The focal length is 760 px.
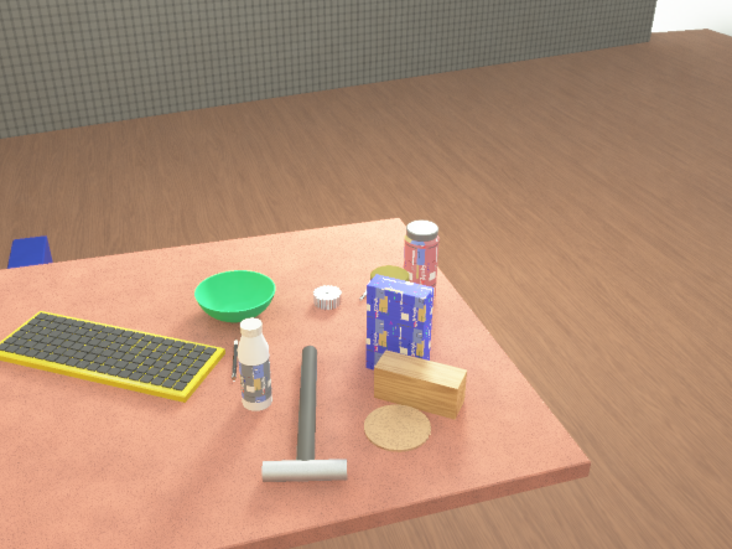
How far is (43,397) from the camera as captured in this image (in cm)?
114.5

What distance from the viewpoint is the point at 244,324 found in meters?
1.07

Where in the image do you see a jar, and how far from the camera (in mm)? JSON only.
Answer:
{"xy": [421, 253], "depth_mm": 1315}

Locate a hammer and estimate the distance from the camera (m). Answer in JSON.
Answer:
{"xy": [306, 436], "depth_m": 1.036}

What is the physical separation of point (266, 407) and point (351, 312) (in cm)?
28.6

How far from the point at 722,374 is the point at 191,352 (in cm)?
175.0

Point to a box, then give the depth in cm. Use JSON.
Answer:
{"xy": [398, 319], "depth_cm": 113.7}

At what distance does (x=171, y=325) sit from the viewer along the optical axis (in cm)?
131.4

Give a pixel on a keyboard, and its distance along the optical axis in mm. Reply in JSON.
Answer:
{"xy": [109, 355], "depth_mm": 1209}

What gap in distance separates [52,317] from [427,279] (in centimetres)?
65.2

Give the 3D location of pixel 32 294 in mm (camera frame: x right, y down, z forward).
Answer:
(-614, 37, 1399)

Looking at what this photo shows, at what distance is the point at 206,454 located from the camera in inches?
41.02

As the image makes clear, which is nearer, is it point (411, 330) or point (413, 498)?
point (413, 498)

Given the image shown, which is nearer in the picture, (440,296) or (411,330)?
(411,330)

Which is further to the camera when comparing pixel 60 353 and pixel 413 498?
pixel 60 353

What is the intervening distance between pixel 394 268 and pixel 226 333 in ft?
1.01

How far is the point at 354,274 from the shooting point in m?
1.47

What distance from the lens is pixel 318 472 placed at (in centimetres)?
98.5

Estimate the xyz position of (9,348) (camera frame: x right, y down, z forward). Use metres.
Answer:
(-0.574, 0.120, 1.222)

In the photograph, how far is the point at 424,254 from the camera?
1.32 m

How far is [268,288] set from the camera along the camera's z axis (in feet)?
4.47
